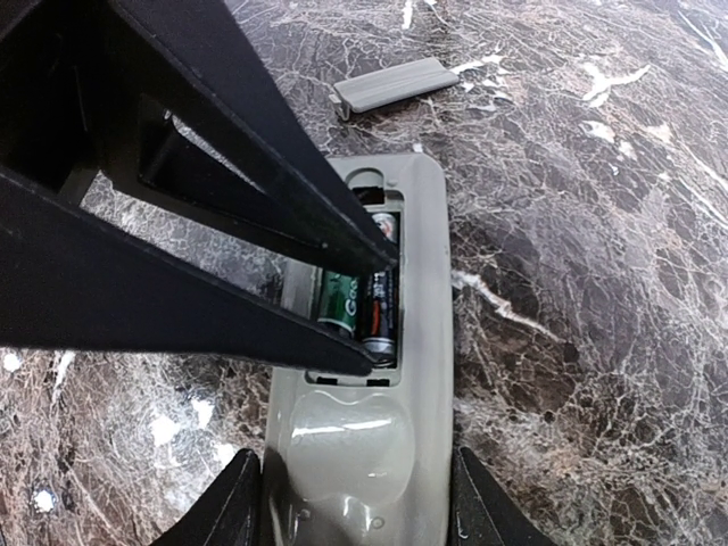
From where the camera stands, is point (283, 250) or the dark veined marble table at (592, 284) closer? point (283, 250)
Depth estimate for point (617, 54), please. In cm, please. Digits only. 16.1
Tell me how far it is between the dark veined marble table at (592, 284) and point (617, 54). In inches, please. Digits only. 6.1
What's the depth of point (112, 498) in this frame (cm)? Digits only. 10.6
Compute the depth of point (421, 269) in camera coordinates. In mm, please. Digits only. 106
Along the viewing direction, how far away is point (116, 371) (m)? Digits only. 0.129
